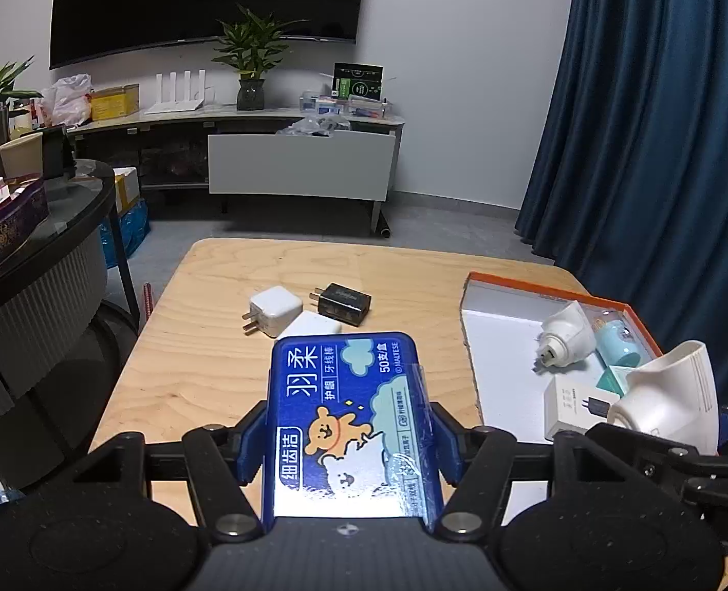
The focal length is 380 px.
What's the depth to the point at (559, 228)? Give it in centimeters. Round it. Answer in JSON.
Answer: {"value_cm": 147}
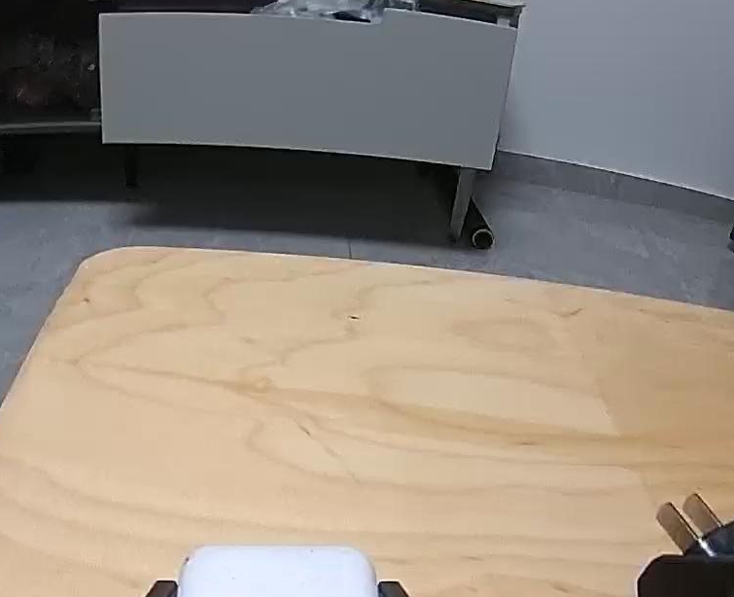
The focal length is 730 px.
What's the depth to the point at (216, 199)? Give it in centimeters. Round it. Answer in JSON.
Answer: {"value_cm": 131}
